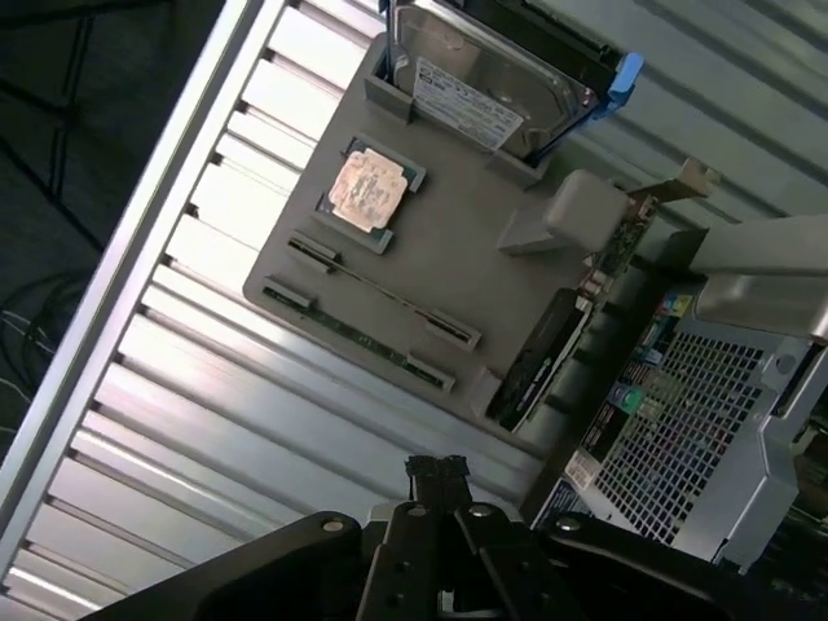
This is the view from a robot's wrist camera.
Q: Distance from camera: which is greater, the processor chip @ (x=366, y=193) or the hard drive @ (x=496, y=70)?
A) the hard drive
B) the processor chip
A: B) the processor chip
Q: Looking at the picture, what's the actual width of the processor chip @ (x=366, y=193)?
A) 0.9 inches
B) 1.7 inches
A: B) 1.7 inches
